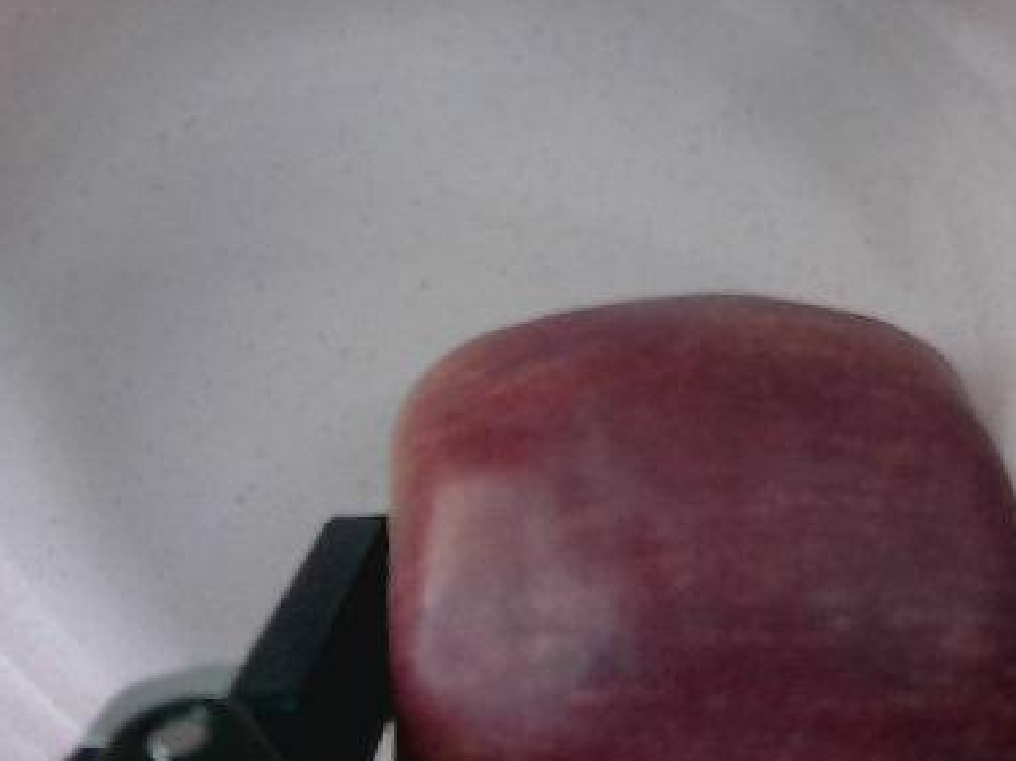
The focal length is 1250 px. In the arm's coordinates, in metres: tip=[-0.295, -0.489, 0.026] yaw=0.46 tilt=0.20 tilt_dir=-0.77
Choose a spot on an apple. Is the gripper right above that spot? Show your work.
Apple: pixel (719, 625)
Spot straight below the gripper: (769, 543)
Error right in the picture ≈ -0.010 m
Error up in the picture ≈ 0.021 m (as if seen from straight overhead; perspective puts the point's pixel below the landing spot)
Picture right, in the arm's axes = (cos(yaw), sin(yaw)) = (cos(0.46), sin(0.46)) = (0.896, 0.444)
Picture up, in the arm's axes = (-sin(yaw), cos(yaw)) = (-0.444, 0.896)
Move = error right × picture right + error up × picture up = -0.010 × (0.896, 0.444) + 0.021 × (-0.444, 0.896) = (-0.018, 0.014) m
Target = tip + move = (-0.295, -0.489) + (-0.018, 0.014) = (-0.313, -0.475) m
Length of the move = √((-0.018)² + 0.014²) = 0.023 m
Lined up (within 0.02 m)? 0.023 ≥ 0.02, so no
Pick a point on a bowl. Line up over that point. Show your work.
Bowl: pixel (285, 49)
Spot straight below the gripper: (769, 543)
Error right in the picture ≈ -0.058 m
Error up in the picture ≈ 0.060 m
Picture right, in the arm's axes = (cos(yaw), sin(yaw)) = (cos(0.46), sin(0.46)) = (0.896, 0.444)
Picture up, in the arm's axes = (-sin(yaw), cos(yaw)) = (-0.444, 0.896)
Move = error right × picture right + error up × picture up = -0.058 × (0.896, 0.444) + 0.060 × (-0.444, 0.896) = (-0.079, 0.028) m
Target = tip + move = (-0.295, -0.489) + (-0.079, 0.028) = (-0.374, -0.461) m
Length of the move = √((-0.079)² + 0.028²) = 0.084 m
Already lined up (within 0.02 m)? 0.084 ≥ 0.02, so no
